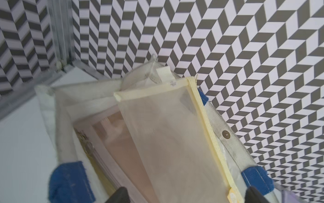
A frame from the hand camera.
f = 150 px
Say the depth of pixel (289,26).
~24.3 centimeters
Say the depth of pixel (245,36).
~27.7 centimeters
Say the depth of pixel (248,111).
~37.6 centimeters
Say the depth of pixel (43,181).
~30.8 centimeters
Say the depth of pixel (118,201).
~7.9 centimeters
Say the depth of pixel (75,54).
~46.9 centimeters
